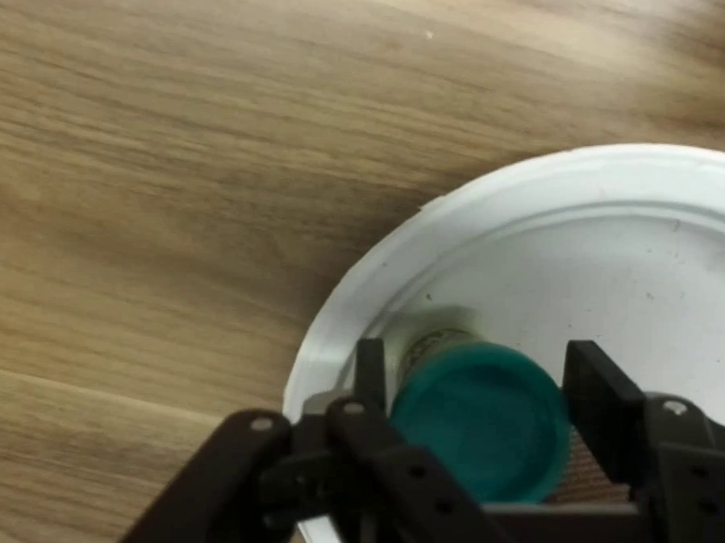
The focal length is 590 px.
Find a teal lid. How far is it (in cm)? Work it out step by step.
Location: (480, 409)
Edge pixels: (423, 360), (560, 478)
Size in the image = sqrt((560 - 423)**2 + (478 - 360)**2) = 181 px
Actual size ~ 5.0 cm
Distance from the camera = focal length * actual size / size in the image = 590 * 5.0 / 181 = 16.3 cm
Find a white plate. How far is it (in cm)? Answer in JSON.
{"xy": [662, 250], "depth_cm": 19.6}
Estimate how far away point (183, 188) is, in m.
0.19
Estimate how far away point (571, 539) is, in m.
0.09
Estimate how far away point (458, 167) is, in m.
0.19
